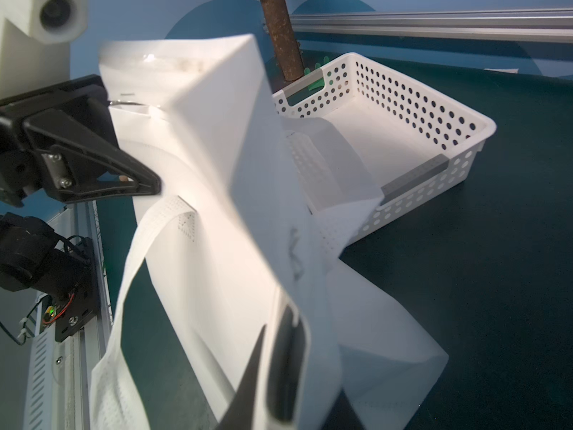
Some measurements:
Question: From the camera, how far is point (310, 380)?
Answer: 6.4cm

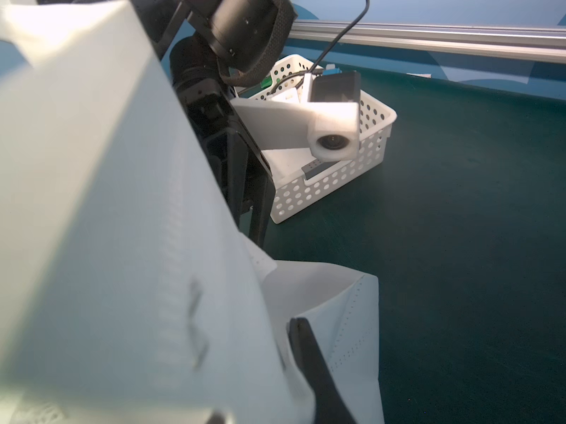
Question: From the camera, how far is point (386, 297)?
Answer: 27.7cm

